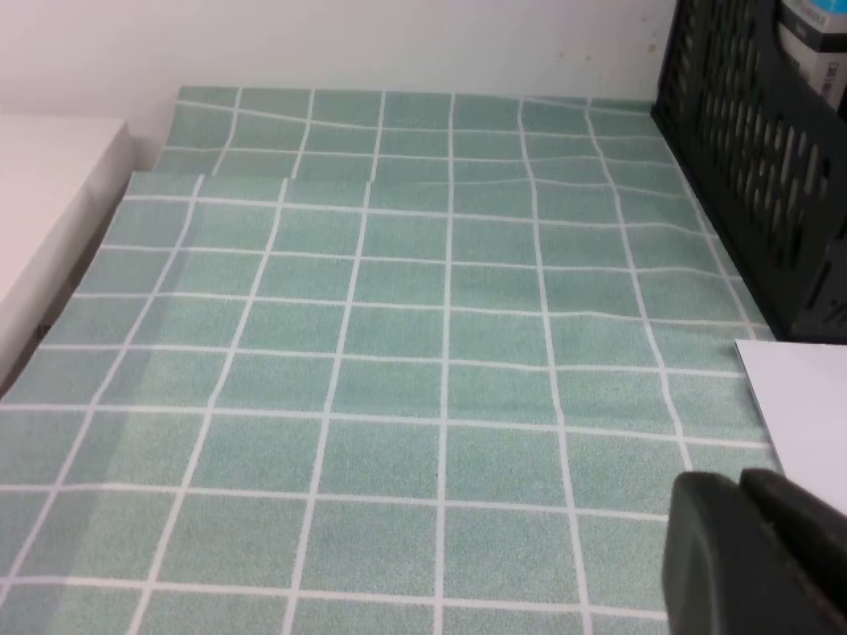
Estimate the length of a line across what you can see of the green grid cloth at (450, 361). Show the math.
True size ~ 31.1 cm
Edges: (31, 361), (736, 361)
Size in pixels = 736 - 31 = 705 px
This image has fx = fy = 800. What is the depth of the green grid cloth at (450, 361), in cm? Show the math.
Distance from the camera = focal length * true size / size in pixels = 800 * 31.1 / 705 = 35.3 cm
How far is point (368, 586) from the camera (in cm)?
27.3
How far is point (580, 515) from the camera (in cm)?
30.0
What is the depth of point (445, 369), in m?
0.36
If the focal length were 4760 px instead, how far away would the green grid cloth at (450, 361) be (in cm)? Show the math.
Distance from the camera = focal length * true size / size in pixels = 4760 * 31.1 / 705 = 210.0 cm
